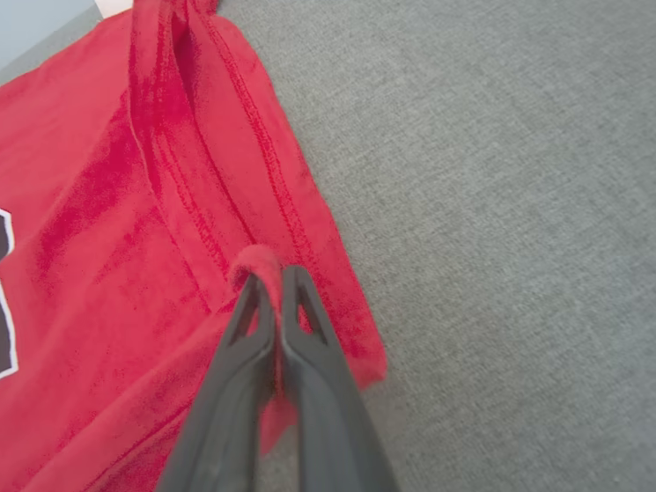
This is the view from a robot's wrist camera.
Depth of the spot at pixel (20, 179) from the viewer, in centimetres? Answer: 21 cm
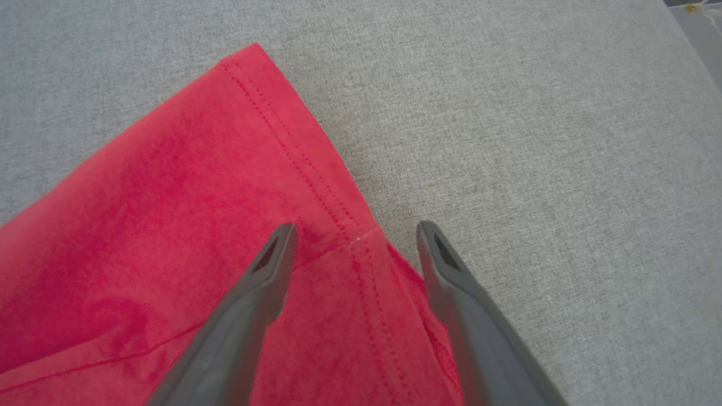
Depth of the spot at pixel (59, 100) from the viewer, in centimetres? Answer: 14 cm
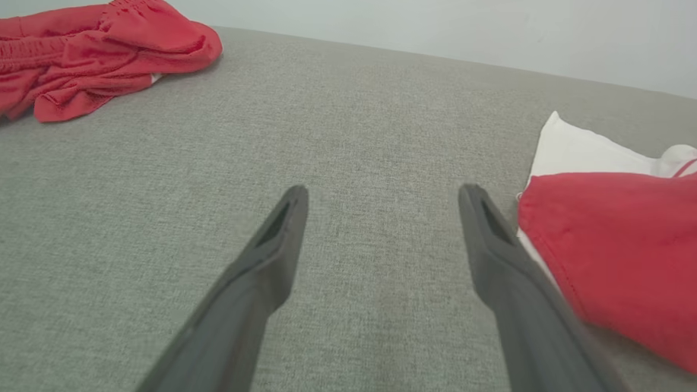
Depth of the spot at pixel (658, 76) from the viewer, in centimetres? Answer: 60 cm
